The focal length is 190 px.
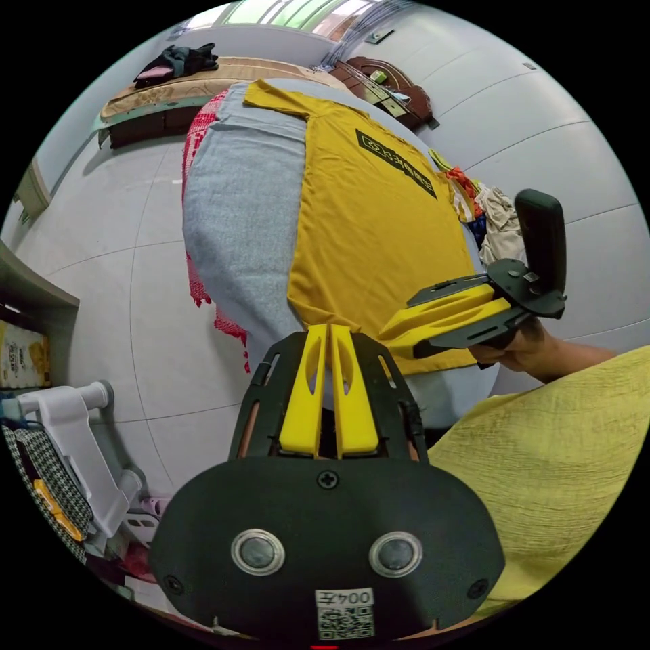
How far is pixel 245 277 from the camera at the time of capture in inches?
6.54

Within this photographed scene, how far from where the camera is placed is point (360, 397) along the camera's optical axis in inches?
3.06

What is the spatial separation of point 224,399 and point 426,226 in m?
1.02

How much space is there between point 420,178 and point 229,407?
3.911 feet

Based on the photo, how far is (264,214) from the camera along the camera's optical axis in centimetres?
18.3

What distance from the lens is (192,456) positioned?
0.68m

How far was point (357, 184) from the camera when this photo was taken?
26.6cm

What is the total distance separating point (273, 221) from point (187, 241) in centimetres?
9.6

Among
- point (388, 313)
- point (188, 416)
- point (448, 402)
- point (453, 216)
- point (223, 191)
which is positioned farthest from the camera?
point (188, 416)

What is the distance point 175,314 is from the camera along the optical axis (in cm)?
74.1

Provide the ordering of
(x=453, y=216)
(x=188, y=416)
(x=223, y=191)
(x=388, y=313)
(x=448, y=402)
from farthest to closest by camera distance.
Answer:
(x=188, y=416)
(x=453, y=216)
(x=448, y=402)
(x=388, y=313)
(x=223, y=191)

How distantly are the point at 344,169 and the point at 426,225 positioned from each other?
0.22 meters

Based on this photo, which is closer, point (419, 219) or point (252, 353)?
point (252, 353)

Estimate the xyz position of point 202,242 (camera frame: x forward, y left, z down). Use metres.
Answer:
(0.153, 0.124, -0.089)

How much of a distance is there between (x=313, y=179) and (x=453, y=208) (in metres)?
0.61

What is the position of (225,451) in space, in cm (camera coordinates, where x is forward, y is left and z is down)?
(76.4, 51.1, 60.0)

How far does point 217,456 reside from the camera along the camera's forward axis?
29.14 inches

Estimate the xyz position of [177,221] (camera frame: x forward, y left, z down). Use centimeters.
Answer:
(75.9, 83.6, -61.7)

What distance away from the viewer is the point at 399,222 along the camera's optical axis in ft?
1.00

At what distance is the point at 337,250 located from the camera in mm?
220

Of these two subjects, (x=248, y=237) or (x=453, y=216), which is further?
(x=453, y=216)

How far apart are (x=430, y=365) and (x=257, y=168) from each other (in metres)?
0.39

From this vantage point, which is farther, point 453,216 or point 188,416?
point 188,416
